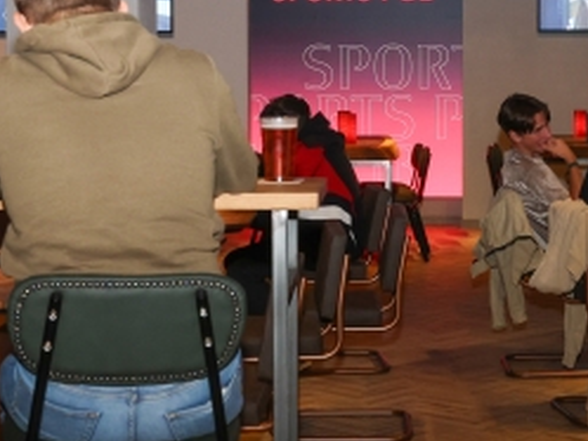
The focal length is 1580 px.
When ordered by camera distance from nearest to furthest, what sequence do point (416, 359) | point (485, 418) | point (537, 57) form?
point (485, 418), point (416, 359), point (537, 57)

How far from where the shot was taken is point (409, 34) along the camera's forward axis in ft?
47.7

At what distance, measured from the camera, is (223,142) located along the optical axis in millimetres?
2913

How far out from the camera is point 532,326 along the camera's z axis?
8678mm

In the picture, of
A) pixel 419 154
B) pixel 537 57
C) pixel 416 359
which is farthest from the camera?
pixel 537 57

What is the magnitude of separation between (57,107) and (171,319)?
467 millimetres

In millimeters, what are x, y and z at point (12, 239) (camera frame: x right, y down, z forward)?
(-522, 35, 2931)

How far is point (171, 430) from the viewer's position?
283cm

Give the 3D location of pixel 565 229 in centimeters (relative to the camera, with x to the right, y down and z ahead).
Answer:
(102, 4, 597)

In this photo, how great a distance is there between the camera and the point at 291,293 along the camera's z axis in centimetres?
338

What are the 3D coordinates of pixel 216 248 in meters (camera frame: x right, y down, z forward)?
(-0.15, 0.05, 2.97)

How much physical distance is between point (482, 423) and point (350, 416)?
1.73 feet

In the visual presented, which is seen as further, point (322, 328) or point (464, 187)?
point (464, 187)

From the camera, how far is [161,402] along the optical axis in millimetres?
2814

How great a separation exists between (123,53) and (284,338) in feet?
2.56

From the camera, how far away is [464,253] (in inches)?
479

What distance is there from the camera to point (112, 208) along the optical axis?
9.30 feet

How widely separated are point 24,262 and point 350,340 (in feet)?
17.8

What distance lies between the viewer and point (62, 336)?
2.66 metres

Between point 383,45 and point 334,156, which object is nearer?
point 334,156

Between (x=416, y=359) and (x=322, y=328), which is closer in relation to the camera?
(x=322, y=328)

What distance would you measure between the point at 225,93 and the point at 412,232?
32.2 ft

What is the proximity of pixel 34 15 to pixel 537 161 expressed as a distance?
439 centimetres
